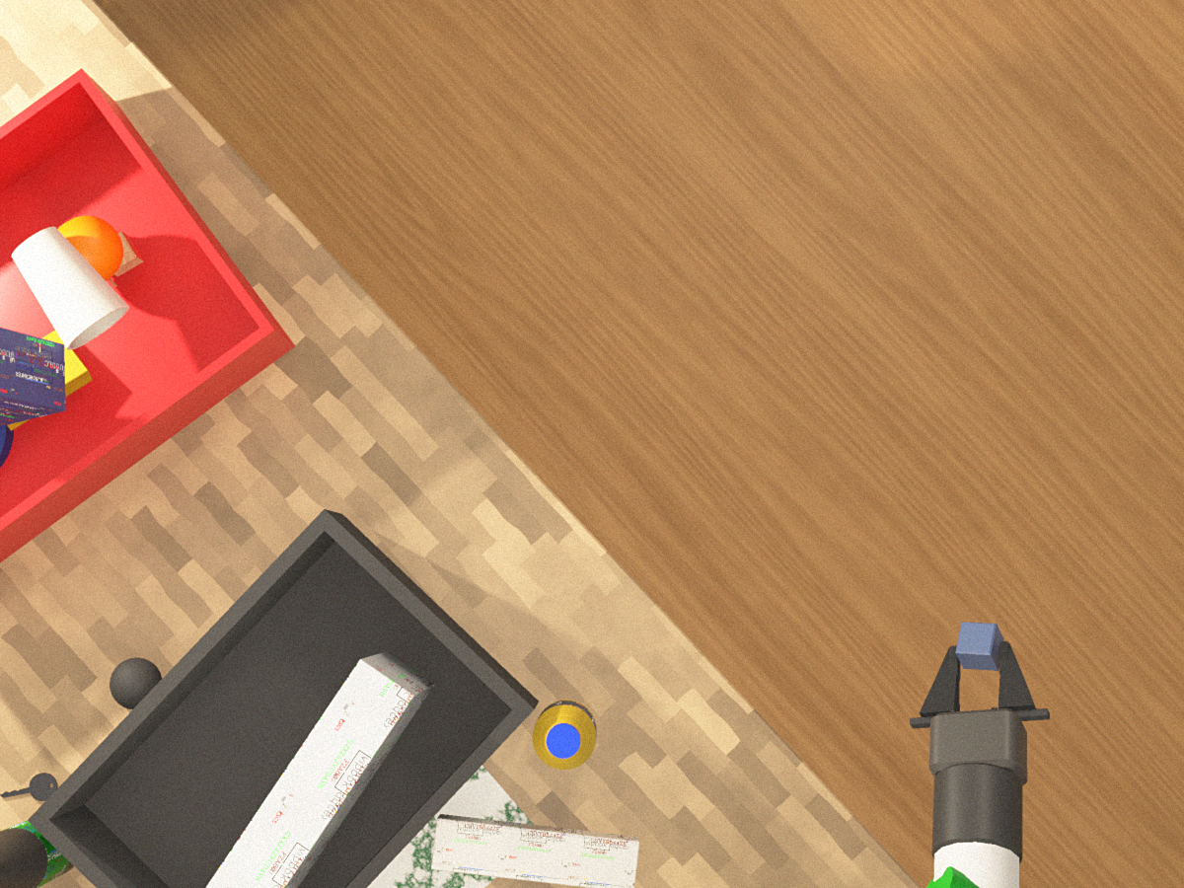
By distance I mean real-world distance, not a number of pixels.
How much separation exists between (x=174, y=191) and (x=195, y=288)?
125mm

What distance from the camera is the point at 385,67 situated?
2656mm

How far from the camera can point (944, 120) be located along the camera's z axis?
2645mm

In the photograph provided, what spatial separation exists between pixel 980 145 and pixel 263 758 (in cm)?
137.5

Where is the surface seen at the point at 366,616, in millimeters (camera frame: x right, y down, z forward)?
(-215, 164, 1831)

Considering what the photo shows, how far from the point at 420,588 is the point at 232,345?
0.297 m

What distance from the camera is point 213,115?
8.704ft

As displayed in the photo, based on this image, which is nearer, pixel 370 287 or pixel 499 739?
pixel 499 739

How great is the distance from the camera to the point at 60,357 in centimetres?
172.9

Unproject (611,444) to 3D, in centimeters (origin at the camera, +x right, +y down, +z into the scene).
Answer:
(2.6, 0.1, 261.6)

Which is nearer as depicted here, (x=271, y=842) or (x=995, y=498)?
(x=271, y=842)

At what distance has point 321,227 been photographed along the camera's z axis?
2641 millimetres

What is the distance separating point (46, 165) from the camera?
6.118 feet

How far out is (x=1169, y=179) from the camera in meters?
2.636

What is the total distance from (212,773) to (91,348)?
0.423 meters

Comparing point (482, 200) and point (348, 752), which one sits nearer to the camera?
point (348, 752)

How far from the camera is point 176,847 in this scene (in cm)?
181.6
